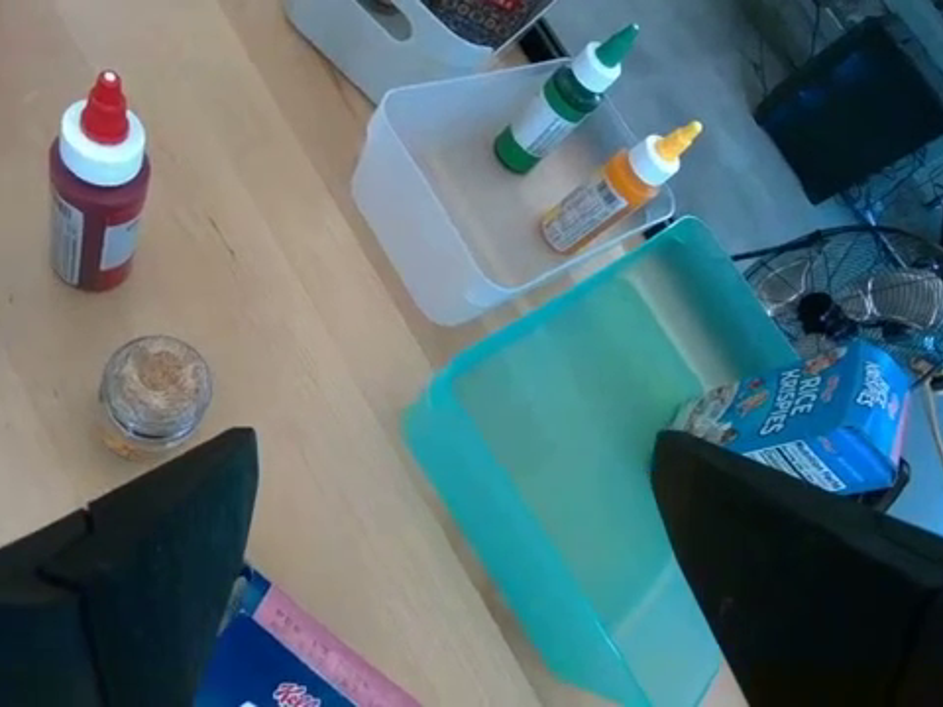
Prompt: With +z pointing forward from the camera, does the red bottle at [97, 181] have the greater z coordinate compared with the orange-capped bottle at [617, 193]?
A. yes
B. no
Response: B

Prompt: In image coordinates where x increases rightward, what sign, negative or positive, does the horizontal displacement from the green-capped bottle at [562, 99] to the red bottle at [97, 181] have?
A. positive
B. negative
Response: B

